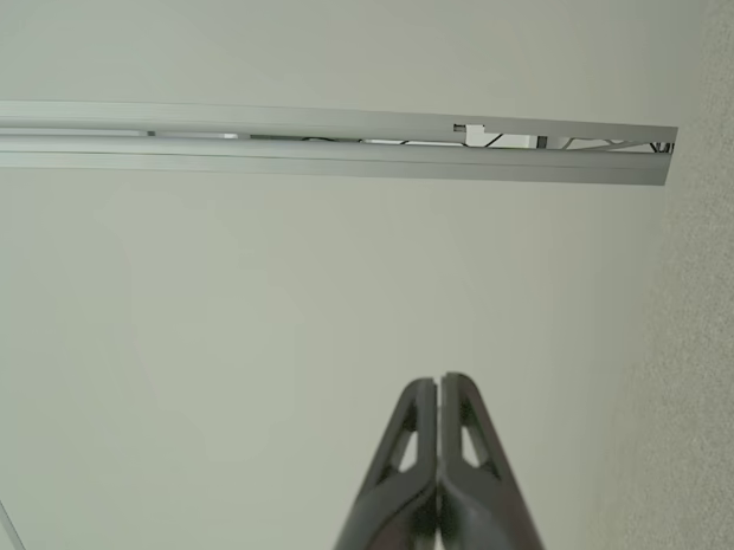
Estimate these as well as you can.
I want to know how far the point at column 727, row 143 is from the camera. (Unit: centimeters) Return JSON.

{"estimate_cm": 27.8}

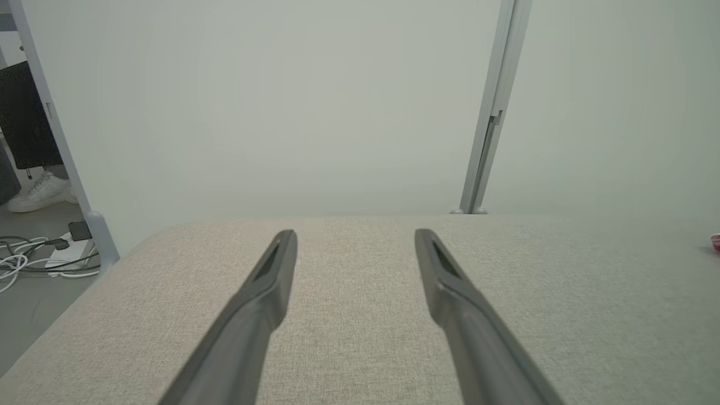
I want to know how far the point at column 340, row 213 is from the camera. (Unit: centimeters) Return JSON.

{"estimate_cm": 79.6}

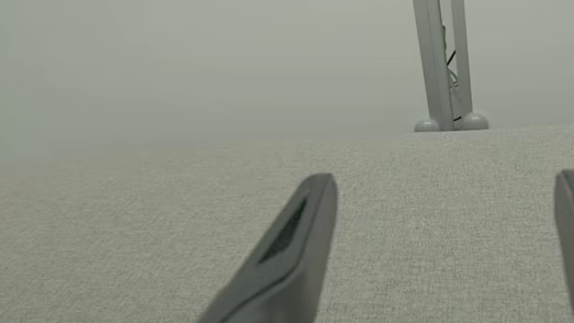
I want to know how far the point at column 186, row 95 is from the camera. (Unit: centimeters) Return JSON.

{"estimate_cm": 91.3}

